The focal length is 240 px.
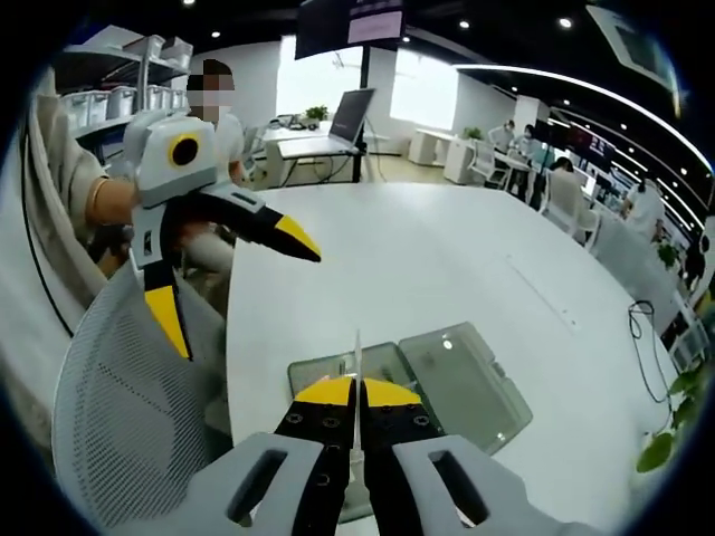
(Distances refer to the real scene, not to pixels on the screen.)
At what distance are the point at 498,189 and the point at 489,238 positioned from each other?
316.3cm

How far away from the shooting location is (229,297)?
1.077 feet

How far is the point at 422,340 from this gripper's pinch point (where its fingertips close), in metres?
0.15

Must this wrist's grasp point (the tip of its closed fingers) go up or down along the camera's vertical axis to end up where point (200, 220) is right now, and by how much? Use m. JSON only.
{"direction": "up", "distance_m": 0.112}

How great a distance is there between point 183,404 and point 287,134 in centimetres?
244.1

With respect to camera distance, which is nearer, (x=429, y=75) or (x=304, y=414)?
(x=304, y=414)

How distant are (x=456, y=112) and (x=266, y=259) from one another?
5666mm

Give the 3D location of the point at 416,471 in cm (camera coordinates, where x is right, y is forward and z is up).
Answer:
(1.5, 4.3, -5.0)

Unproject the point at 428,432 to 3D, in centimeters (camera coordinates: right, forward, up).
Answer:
(2.3, 6.1, -5.2)

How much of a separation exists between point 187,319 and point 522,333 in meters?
0.48

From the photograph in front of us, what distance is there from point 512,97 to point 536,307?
6.70m

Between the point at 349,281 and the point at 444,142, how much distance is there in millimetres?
4594

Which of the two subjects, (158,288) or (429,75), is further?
(429,75)

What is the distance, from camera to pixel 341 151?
0.73 meters

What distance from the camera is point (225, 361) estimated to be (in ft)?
0.87

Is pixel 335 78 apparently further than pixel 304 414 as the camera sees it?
Yes

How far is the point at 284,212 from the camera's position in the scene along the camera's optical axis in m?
0.56

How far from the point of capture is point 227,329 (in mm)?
282

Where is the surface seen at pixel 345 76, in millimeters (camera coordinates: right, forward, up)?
(-235, 3299, 3691)

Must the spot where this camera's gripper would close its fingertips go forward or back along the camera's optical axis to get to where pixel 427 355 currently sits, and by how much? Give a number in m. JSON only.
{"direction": "forward", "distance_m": 0.123}

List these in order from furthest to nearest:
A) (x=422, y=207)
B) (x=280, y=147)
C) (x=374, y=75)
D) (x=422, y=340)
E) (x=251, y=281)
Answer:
(x=374, y=75), (x=280, y=147), (x=422, y=207), (x=251, y=281), (x=422, y=340)

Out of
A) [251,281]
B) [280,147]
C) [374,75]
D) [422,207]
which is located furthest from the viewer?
[374,75]

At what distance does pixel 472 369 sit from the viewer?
237 millimetres

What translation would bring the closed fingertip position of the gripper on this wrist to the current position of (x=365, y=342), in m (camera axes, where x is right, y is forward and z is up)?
(0.006, 0.166, -0.026)

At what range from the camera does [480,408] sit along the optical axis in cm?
19.8

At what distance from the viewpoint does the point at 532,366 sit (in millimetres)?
260

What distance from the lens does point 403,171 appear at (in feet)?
12.14
